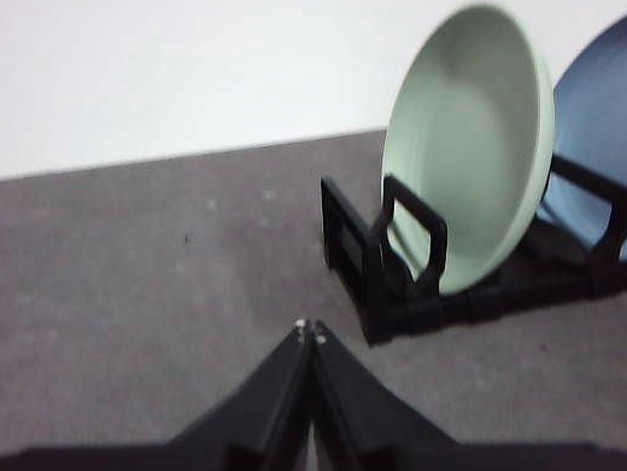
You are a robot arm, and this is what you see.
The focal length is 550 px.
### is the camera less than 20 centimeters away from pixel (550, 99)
nope

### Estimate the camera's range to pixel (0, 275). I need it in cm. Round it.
49

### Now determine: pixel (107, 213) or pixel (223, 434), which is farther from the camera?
pixel (107, 213)

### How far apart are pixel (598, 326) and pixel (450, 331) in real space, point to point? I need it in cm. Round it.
10

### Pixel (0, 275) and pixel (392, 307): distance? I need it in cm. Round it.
35

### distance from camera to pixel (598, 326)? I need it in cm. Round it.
37

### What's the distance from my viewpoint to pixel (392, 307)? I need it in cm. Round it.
37

